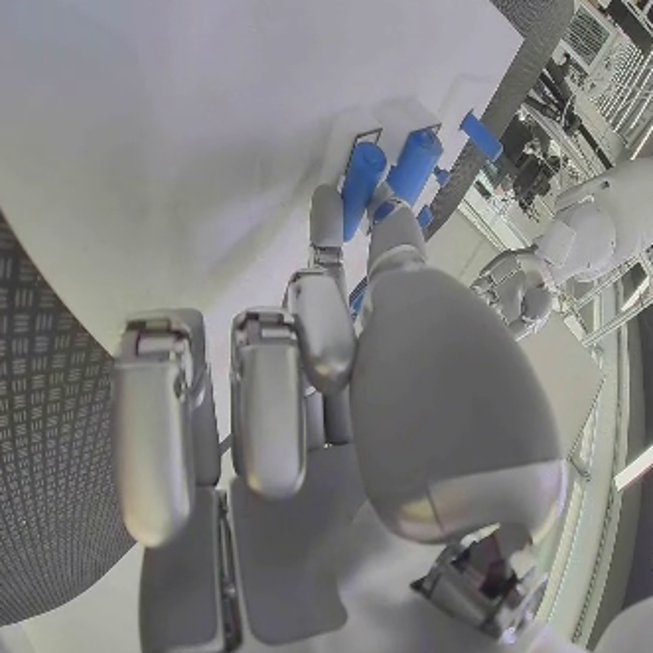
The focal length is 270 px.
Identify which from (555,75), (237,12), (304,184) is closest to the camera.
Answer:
(237,12)

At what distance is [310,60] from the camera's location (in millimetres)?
70

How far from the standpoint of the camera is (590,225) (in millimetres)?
229

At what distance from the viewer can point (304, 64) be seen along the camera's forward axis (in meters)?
0.070

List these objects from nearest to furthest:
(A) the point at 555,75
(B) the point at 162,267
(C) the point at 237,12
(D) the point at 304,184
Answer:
(C) the point at 237,12 < (B) the point at 162,267 < (D) the point at 304,184 < (A) the point at 555,75

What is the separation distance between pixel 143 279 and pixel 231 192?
1.61 inches

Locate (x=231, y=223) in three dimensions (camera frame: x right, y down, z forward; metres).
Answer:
(-0.039, -0.032, 0.100)

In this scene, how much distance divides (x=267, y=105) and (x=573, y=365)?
5.069 feet

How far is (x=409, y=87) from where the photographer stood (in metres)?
0.113

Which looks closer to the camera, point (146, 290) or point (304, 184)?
point (146, 290)

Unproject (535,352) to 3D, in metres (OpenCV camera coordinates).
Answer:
(0.949, 0.124, 0.977)

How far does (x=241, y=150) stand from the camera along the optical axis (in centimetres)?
7.9

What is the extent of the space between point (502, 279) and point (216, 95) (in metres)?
0.396

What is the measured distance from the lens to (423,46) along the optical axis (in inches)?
3.77

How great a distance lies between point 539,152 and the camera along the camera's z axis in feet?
4.097

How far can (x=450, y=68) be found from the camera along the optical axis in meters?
0.124

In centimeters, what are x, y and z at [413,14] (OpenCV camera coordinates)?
(3.4, -10.8, 7.8)

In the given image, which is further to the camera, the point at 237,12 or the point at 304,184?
the point at 304,184

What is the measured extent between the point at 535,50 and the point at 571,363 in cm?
127.5

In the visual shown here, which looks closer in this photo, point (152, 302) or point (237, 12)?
point (237, 12)

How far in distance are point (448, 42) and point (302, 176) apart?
0.361 feet

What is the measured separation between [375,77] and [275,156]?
2.15 inches

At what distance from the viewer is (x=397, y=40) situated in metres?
0.084
